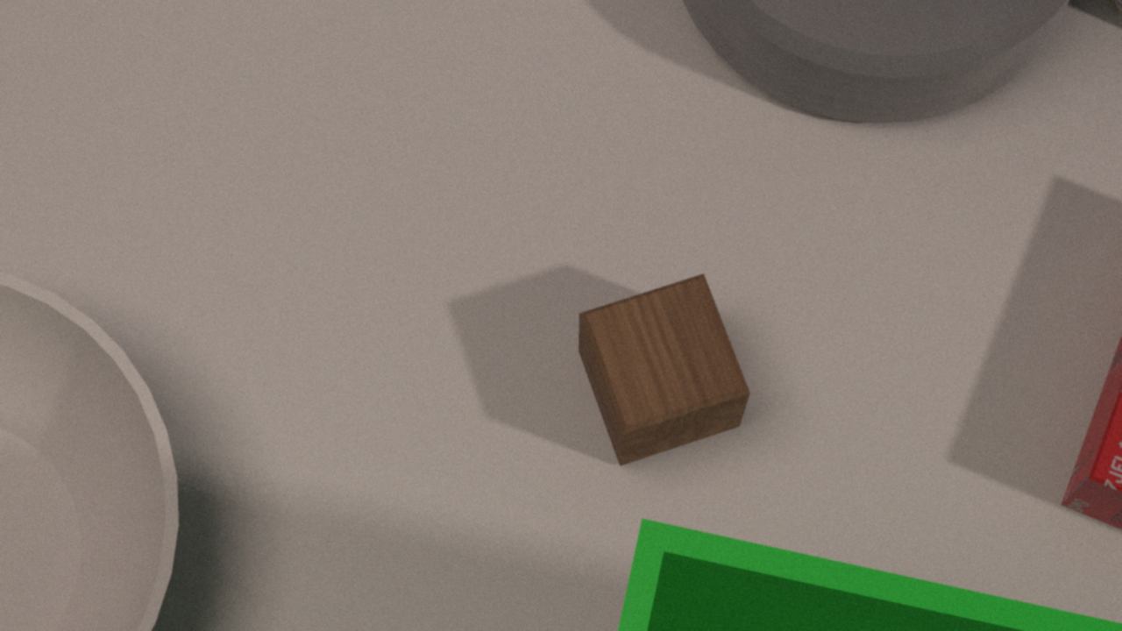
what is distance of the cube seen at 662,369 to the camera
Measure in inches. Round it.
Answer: 18
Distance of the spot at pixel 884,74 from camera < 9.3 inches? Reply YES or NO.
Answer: NO
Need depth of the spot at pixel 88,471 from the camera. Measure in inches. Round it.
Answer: 18
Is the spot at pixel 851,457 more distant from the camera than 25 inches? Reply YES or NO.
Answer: NO
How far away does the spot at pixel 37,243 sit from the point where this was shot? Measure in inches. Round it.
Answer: 20
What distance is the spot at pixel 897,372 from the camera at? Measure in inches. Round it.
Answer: 19
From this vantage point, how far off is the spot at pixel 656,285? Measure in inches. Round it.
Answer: 19
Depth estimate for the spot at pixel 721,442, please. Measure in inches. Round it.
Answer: 19
